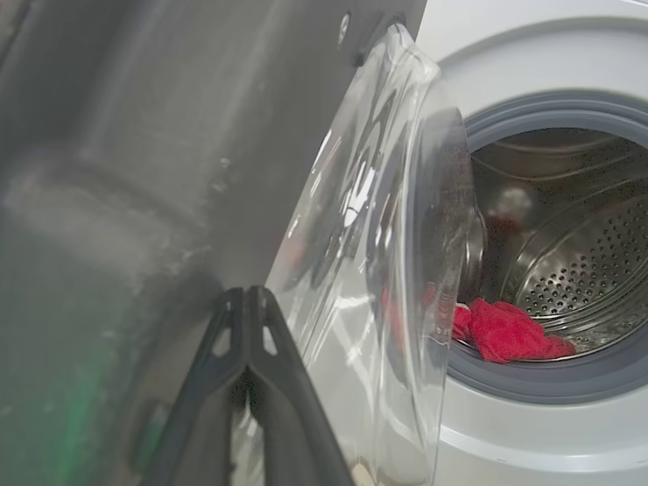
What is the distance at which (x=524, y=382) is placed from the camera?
0.57 meters

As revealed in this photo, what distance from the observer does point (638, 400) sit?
523mm

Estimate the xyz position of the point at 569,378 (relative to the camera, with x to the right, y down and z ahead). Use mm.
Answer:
(281, 158, 558)

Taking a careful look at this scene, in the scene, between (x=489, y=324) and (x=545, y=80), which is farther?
(x=489, y=324)

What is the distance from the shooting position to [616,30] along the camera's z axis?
0.41m

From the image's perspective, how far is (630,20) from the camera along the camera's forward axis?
397 mm

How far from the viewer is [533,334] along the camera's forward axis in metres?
0.60

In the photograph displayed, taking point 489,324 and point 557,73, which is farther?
point 489,324

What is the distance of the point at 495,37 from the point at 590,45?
0.256 ft

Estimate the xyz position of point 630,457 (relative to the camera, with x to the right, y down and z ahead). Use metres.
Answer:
(0.333, 0.236, 0.531)

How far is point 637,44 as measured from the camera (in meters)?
0.40

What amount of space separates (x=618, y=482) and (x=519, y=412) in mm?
115

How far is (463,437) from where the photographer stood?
1.946 ft

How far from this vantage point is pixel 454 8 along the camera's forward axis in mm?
434

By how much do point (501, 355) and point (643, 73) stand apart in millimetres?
352

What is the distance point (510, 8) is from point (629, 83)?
121mm
